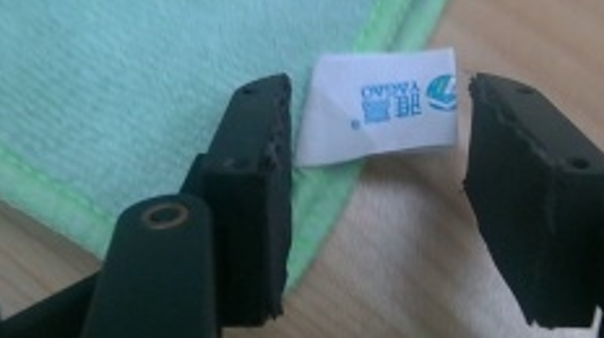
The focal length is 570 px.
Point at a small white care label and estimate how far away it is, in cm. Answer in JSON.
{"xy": [381, 97], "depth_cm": 9.7}
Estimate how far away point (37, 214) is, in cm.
11.1
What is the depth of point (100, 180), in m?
0.115
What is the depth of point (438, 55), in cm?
9.9
